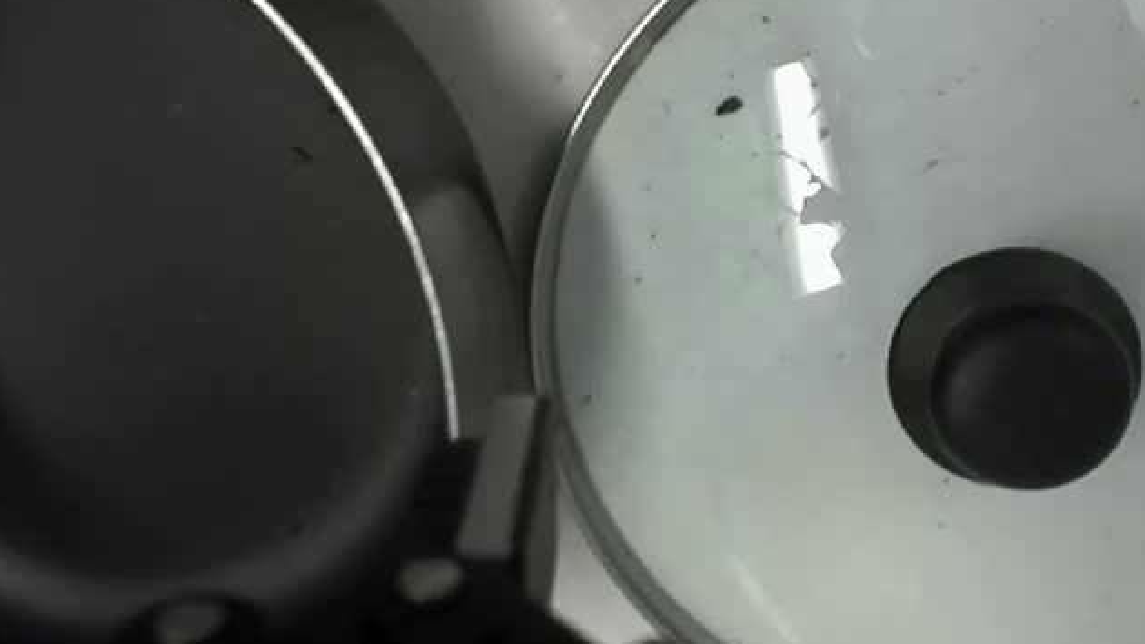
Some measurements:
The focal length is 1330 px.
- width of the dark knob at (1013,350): 5.8cm
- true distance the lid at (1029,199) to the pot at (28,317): 28.4cm
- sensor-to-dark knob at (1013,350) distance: 31.0cm
